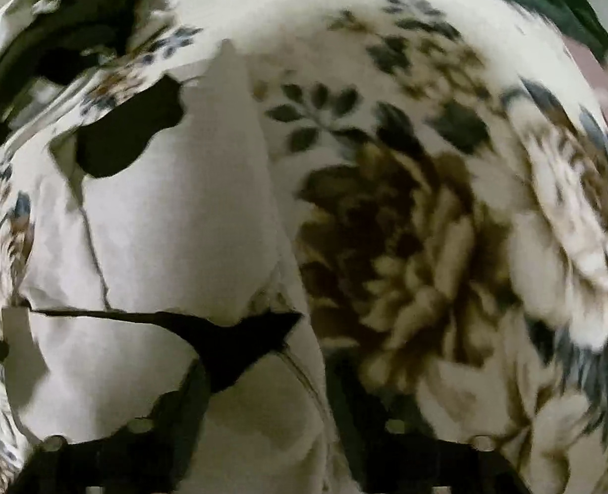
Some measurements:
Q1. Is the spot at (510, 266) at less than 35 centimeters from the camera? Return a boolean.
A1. true

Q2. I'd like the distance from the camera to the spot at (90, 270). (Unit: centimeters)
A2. 20

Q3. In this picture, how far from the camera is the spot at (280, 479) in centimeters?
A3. 14

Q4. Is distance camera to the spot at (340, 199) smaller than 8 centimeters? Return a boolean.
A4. false

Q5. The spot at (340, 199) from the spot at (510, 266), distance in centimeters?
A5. 12

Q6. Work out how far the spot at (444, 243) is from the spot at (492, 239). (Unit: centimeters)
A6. 3

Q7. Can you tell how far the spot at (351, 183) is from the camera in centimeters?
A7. 19

